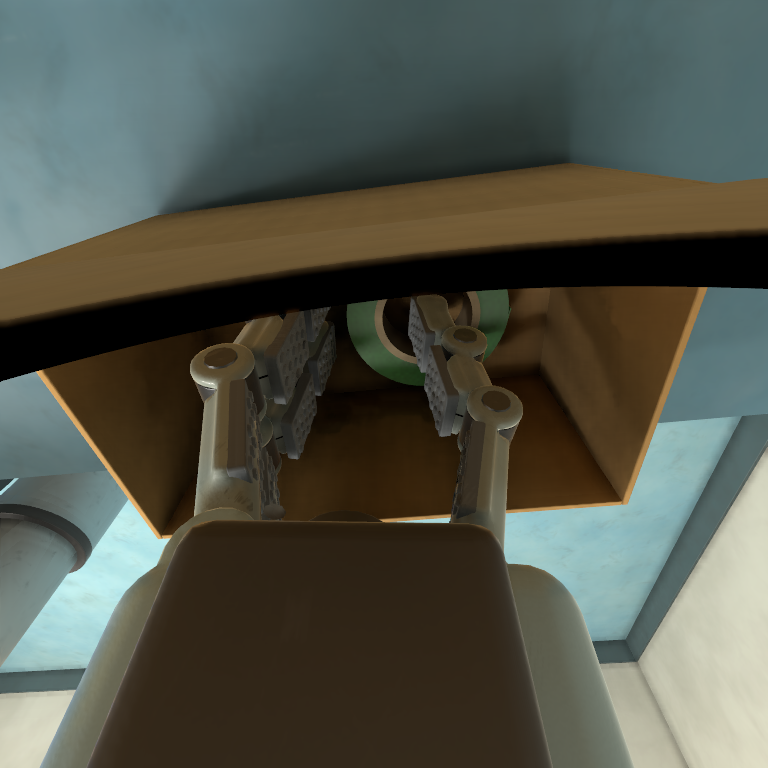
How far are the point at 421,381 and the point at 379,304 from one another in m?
0.04

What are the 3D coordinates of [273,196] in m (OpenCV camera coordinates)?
(-0.041, -0.070, 0.140)

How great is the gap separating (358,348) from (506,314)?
0.06 meters

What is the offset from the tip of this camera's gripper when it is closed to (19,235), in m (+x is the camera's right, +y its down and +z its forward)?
(-0.138, -0.036, 0.004)

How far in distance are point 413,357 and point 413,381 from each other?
12mm

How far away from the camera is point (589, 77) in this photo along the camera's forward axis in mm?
121

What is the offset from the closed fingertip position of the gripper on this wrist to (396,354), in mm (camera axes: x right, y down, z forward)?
(10, 11, 10)

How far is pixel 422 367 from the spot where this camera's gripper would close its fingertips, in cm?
2.7

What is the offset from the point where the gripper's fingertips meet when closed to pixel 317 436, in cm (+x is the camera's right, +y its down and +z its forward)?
(-2.3, 4.5, 1.7)

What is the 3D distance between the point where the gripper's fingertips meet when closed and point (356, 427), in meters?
0.05

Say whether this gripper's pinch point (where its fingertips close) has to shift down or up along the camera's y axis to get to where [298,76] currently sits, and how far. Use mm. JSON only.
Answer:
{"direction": "up", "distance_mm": 76}

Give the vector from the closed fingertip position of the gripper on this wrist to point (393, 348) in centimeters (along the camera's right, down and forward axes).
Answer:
(0.9, 0.8, 0.8)

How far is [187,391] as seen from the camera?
0.15 m

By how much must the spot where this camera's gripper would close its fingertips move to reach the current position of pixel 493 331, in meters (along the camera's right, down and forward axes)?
(0.048, 0.002, 0.004)

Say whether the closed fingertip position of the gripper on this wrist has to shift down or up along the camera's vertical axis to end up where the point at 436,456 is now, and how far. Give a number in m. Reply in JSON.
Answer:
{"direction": "down", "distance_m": 0.050}

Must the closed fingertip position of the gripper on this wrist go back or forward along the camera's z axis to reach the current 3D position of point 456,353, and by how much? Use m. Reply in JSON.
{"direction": "back", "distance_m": 0.026}

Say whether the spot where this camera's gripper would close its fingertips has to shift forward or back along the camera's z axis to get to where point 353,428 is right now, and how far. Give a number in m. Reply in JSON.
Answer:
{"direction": "forward", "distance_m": 0.018}

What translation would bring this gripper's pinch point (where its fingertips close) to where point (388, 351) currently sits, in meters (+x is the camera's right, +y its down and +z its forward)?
(0.007, 0.010, 0.009)

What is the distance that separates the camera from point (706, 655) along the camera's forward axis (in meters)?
1.43

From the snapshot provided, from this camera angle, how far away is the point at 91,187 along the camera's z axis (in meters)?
0.14
